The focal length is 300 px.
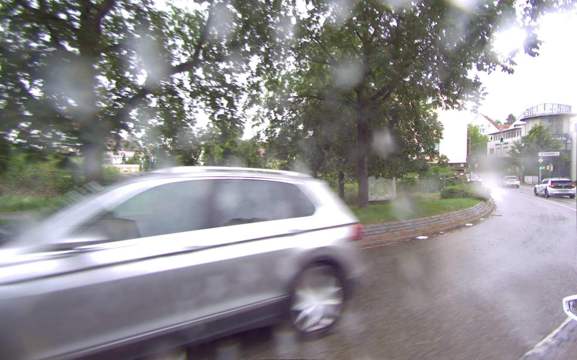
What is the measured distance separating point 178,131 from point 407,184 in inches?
960

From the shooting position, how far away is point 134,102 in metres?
7.88

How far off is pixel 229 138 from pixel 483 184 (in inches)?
710

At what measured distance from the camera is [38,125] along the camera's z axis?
496 cm

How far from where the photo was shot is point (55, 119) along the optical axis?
5.92 metres

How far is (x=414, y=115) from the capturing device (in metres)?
13.7

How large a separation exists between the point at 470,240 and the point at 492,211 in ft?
29.8

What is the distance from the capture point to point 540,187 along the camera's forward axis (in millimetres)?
24846

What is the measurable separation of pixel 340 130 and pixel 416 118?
207 inches

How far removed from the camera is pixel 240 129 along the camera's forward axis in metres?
12.6

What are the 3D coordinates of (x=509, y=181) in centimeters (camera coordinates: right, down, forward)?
(2731, -4, 3694)

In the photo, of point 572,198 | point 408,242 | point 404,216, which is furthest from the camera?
point 572,198

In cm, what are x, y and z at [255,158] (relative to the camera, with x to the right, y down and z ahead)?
(-167, -109, 1422)

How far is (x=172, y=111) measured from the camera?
1313 centimetres

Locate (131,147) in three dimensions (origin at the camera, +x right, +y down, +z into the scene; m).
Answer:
(-7.16, -1.50, 13.34)

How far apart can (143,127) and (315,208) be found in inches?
456

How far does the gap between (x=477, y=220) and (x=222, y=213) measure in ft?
41.7

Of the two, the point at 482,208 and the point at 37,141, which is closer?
the point at 37,141

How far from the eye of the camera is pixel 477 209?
14.9m

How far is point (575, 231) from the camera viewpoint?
9477mm

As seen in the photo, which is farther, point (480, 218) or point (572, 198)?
point (572, 198)

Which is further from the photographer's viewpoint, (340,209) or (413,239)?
(413,239)

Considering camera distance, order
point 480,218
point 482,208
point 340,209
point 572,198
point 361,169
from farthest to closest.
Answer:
point 572,198, point 482,208, point 480,218, point 361,169, point 340,209
